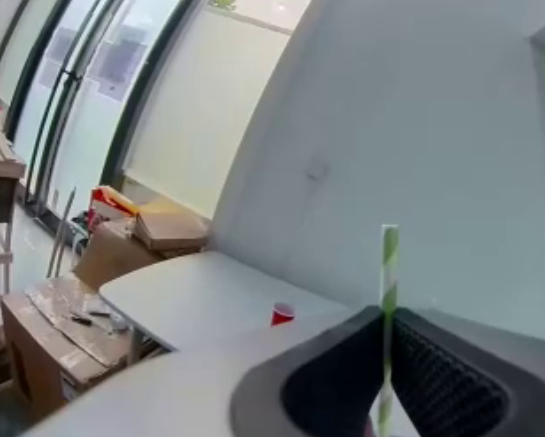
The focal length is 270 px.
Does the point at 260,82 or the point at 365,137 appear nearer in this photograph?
the point at 365,137

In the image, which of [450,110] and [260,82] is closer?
[450,110]

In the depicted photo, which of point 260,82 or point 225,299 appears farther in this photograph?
point 260,82

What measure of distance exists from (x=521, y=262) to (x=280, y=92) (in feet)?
4.81

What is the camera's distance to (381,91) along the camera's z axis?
105.5cm

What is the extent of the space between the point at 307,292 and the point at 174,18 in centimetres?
188.9

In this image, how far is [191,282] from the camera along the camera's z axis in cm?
93.6

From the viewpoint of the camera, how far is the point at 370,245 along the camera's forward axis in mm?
1134

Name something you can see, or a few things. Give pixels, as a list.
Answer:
- straw (388,276)

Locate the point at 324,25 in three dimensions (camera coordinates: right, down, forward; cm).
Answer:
(18.2, -92.9, 109.8)

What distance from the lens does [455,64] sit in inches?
36.85

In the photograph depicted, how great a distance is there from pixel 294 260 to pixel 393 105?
2.775 feet

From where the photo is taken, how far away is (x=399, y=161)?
1.06 metres

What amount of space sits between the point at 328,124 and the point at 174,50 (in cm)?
128.6

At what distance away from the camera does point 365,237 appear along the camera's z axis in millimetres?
1137

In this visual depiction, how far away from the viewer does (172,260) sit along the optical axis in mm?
1029

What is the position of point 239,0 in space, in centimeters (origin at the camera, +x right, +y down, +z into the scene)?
(-34.2, -142.4, 155.8)

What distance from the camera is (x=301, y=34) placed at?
111.0 cm
